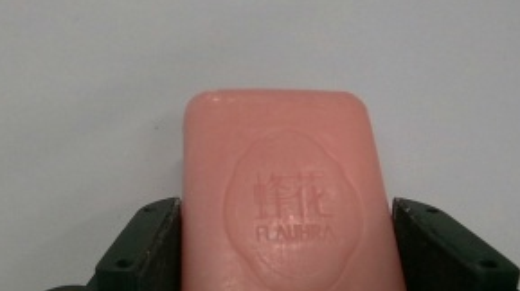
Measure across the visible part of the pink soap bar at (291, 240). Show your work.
Physical size ≈ 4.5 cm
Edges: (184, 240), (394, 240)
Size in the image = 394 - 184 = 210 px
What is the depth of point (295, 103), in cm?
9.2
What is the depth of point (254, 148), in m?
0.086
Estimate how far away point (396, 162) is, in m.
0.135
